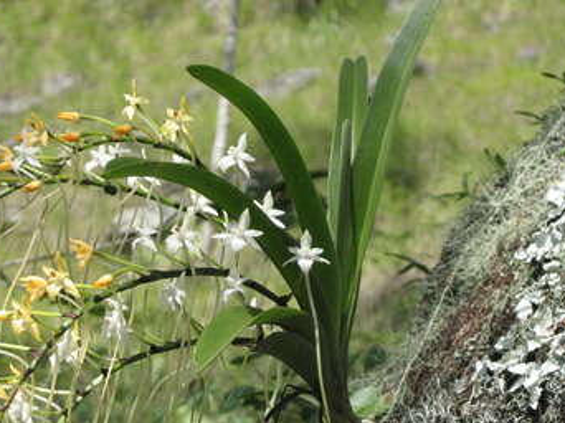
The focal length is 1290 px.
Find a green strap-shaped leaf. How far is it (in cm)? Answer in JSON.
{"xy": [288, 171], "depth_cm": 64.7}
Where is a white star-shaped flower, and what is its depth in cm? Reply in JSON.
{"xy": [238, 233], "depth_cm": 60.6}
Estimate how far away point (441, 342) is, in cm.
78.6
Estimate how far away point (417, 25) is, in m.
0.699
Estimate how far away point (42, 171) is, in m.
0.625
